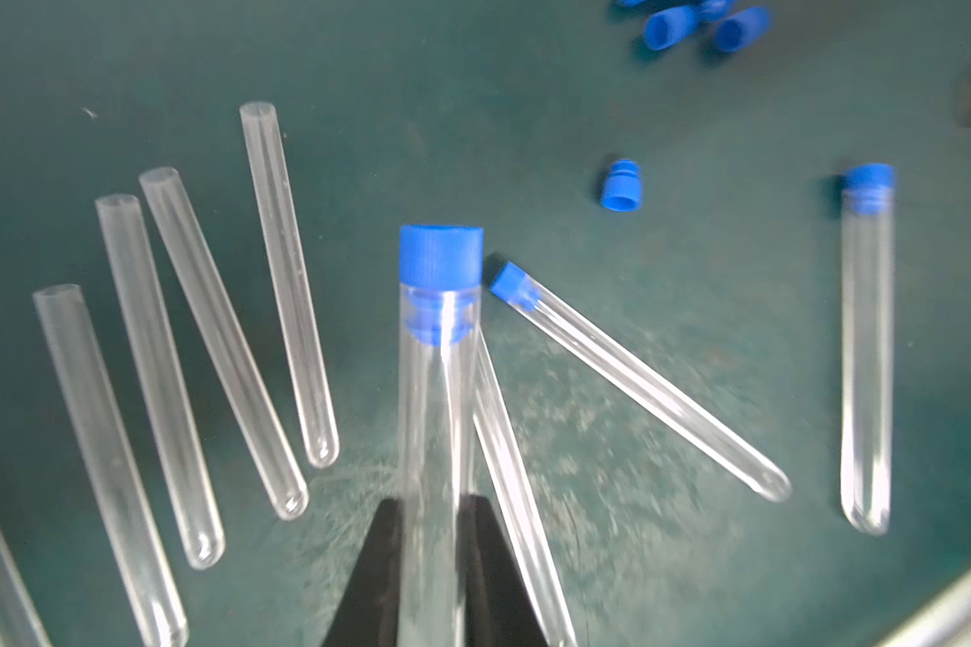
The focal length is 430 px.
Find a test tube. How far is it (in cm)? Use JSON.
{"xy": [530, 298], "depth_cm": 19.5}
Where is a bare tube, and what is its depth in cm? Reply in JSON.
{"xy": [125, 234], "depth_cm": 18.8}
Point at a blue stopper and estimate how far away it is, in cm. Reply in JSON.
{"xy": [620, 190], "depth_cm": 19.8}
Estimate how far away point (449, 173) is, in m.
0.202
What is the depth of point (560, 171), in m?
0.206
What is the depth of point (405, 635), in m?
0.062
